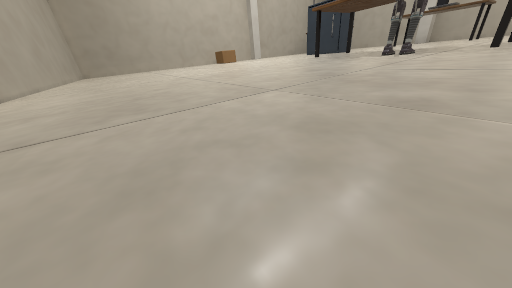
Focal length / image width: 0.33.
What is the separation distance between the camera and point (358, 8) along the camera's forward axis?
3.434m

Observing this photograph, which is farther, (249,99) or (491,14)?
(491,14)

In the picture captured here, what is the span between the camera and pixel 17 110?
3.371 feet

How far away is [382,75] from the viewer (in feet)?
3.129

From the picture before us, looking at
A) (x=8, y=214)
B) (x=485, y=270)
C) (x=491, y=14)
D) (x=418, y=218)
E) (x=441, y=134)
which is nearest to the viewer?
(x=485, y=270)

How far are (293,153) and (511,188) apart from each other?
24.5cm

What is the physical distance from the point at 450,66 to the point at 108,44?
641.7 centimetres

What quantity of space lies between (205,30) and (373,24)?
6196 mm

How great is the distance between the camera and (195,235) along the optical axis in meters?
0.185

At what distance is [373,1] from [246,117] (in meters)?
3.829

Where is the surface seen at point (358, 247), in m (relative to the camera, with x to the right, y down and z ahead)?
(0.088, 0.089, 0.159)

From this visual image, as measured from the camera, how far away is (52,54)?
9.883ft

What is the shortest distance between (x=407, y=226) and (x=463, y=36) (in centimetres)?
834.9

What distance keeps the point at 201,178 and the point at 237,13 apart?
745.0 cm

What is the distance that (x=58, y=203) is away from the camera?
0.251 meters

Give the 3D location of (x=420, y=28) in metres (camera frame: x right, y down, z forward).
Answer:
(4.963, -3.484, 5.570)

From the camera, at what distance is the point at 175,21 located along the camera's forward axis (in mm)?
5329

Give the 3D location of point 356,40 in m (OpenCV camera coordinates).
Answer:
(4.143, -4.266, 7.610)

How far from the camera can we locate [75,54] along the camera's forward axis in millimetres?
4427

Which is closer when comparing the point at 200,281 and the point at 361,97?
the point at 200,281

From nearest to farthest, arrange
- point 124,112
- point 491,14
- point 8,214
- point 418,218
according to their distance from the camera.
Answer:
point 418,218, point 8,214, point 124,112, point 491,14

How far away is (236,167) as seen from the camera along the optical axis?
29.1 centimetres

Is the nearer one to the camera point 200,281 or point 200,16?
point 200,281
